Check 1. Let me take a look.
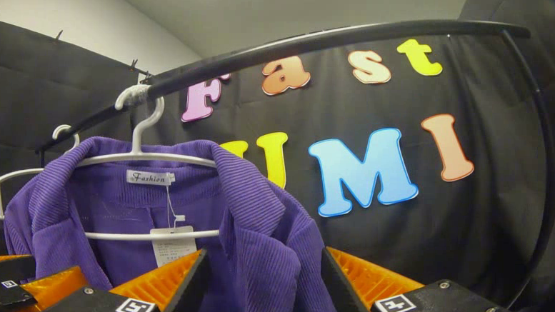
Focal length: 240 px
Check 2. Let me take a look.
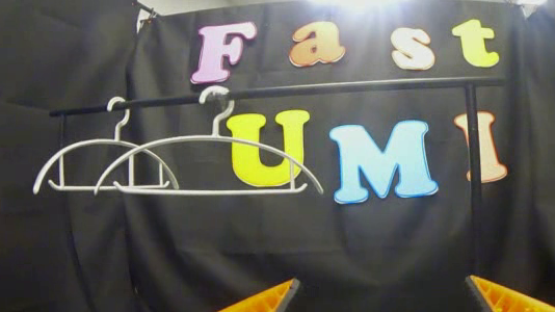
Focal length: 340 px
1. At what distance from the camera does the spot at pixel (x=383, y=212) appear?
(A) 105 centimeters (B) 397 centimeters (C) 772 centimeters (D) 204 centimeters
(A) 105 centimeters
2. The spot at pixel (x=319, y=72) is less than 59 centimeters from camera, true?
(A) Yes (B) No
(B) No
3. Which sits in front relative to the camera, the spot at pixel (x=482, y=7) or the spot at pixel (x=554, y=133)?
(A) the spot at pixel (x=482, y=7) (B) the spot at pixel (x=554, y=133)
(B) the spot at pixel (x=554, y=133)
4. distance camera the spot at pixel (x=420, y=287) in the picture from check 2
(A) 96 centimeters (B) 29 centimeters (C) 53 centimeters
(A) 96 centimeters
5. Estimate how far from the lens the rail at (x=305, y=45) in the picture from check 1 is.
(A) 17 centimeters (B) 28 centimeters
(A) 17 centimeters
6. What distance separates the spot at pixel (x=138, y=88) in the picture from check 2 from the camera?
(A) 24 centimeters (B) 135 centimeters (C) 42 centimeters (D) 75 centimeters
(B) 135 centimeters
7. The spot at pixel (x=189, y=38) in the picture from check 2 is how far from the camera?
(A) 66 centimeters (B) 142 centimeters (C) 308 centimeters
(B) 142 centimeters
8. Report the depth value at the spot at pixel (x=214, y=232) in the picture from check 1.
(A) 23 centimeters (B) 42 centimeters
(A) 23 centimeters
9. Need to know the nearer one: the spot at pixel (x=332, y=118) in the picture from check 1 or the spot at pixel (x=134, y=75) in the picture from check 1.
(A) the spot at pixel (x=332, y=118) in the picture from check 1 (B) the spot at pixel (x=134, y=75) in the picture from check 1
(A) the spot at pixel (x=332, y=118) in the picture from check 1
